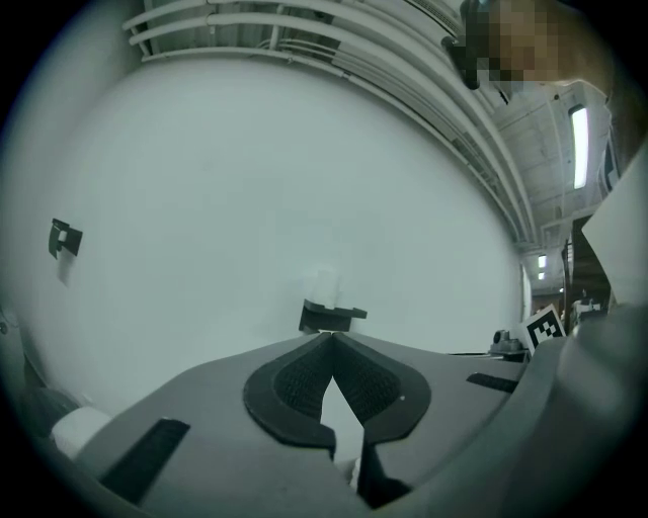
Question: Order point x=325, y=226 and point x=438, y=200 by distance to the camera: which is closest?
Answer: point x=325, y=226

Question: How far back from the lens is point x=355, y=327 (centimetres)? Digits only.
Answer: 50.2

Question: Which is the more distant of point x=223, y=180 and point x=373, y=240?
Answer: point x=373, y=240

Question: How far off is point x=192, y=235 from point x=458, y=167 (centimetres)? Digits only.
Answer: 201.8

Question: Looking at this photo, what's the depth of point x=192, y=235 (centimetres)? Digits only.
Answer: 36.1

